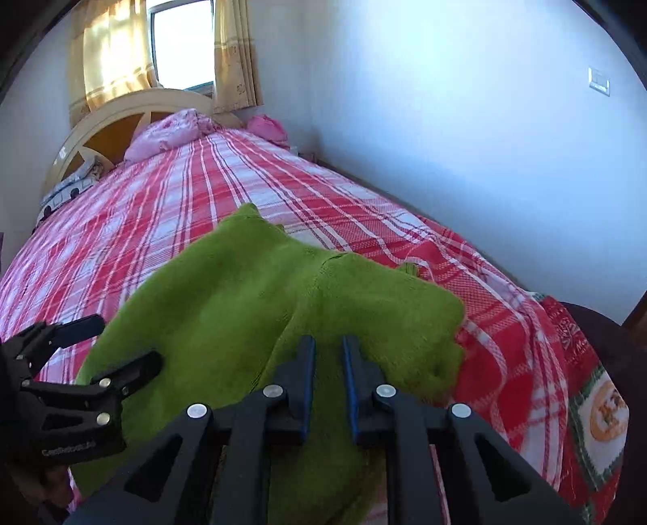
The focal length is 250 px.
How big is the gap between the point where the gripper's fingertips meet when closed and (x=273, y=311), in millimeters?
54

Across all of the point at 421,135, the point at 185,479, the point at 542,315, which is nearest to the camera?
the point at 185,479

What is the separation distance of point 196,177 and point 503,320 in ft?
1.93

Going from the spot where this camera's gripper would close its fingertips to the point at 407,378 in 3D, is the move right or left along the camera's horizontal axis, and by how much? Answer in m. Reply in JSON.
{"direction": "right", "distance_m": 0.037}

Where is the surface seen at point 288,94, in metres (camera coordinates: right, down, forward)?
(-0.255, -1.301, 1.358)

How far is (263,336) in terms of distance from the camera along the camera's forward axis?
15.3cm

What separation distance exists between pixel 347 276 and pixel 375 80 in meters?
1.30

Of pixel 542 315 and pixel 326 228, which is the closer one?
pixel 542 315

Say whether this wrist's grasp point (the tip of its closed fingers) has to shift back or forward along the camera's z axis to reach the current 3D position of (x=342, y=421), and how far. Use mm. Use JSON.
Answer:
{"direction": "back", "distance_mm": 23}

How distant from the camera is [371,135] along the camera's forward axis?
1.18m

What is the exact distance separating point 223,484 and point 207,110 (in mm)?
1665

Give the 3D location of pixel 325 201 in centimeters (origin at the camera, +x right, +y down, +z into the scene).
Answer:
(-0.1, -11.3, 33.2)

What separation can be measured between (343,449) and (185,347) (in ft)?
0.40

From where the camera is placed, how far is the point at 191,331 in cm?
16.1

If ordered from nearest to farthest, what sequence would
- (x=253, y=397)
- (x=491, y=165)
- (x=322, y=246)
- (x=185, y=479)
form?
(x=185, y=479) → (x=253, y=397) → (x=322, y=246) → (x=491, y=165)

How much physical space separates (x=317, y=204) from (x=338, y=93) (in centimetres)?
136.9

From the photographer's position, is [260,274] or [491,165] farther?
[491,165]

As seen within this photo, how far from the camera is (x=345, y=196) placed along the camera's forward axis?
34.2 cm

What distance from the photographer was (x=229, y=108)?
1161mm

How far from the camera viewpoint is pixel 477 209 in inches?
33.72

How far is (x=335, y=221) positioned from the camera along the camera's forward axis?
288mm

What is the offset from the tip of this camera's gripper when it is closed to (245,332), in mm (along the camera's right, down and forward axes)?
(-53, -6, 26)

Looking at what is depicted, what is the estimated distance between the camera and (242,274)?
0.20m

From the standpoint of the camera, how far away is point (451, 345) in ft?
0.41

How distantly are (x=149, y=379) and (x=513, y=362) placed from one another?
0.777 feet

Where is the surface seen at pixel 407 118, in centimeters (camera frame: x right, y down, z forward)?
(37.0, -75.9, 92.9)

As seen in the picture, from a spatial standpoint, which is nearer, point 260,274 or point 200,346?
point 200,346
